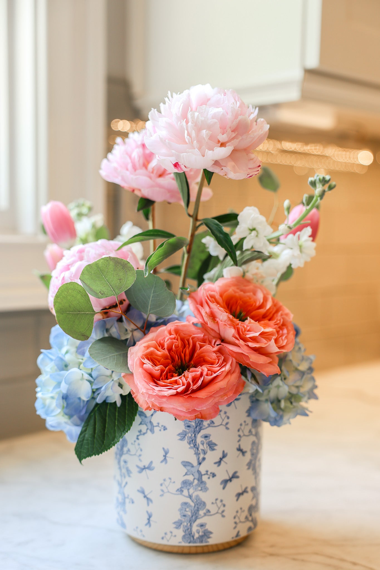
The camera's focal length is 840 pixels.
Actual length of the blue hydrangea at (82, 373), please. [cm] Answer: It comes to about 15.3 cm.
How wide must the gripper open to fit around the orange-pink rose bloom at (183, 372), in cm? Answer: I'd say 11.7 cm.
Check the length of the pink peony at (206, 132). [cm] Answer: I'd guess 11.4 cm.
Exceeds 70 cm in width: the flower arrangement at (212, 295)? Answer: No.
